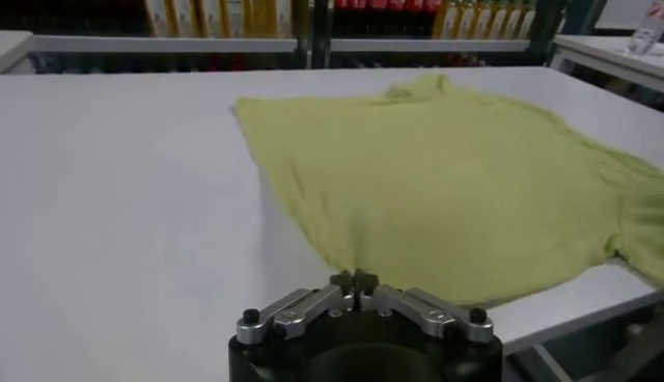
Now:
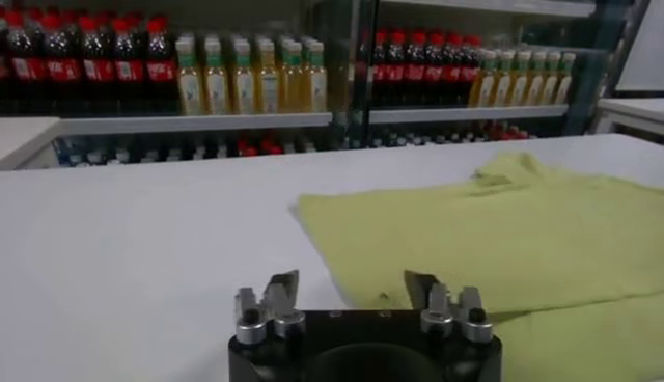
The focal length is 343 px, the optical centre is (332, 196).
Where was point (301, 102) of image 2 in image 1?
[267, 27]
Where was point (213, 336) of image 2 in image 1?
[155, 182]
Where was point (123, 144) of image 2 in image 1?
[97, 64]
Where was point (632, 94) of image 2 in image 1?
[611, 33]
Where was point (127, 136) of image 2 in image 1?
[99, 56]
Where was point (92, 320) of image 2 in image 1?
[74, 171]
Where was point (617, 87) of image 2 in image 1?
[597, 25]
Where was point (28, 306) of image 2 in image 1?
[29, 162]
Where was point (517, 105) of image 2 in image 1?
[479, 38]
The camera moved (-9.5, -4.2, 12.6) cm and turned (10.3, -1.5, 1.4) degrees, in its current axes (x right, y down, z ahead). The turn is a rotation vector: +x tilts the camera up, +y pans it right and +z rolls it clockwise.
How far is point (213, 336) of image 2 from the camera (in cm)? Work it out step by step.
Same point in image 1: (155, 182)
Lens distortion: small
With the camera's turn undone = (155, 182) rotated by (-10.3, 1.5, -1.4) degrees = (165, 248)
Disparity in y = 248 − 336 = -88 px
Pixels from centre = 248 − 196 = 52 px
Depth = (focal length × move down − pixels from centre × move ahead) ÷ disparity = (343 × (-4.2) − 52 × 12.6) ÷ (-88) = (-1440.6 − 655.2) ÷ (-88) = -2095.8 ÷ (-88) = 23.8 cm
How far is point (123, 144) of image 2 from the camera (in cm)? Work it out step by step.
Same point in image 1: (97, 64)
Lens distortion: small
With the camera's turn undone = (97, 64) rotated by (-10.3, 1.5, -1.4) degrees = (119, 138)
Disparity in y = 138 − 144 = -6 px, too small to triangulate
Depth ≈ 107.5 cm
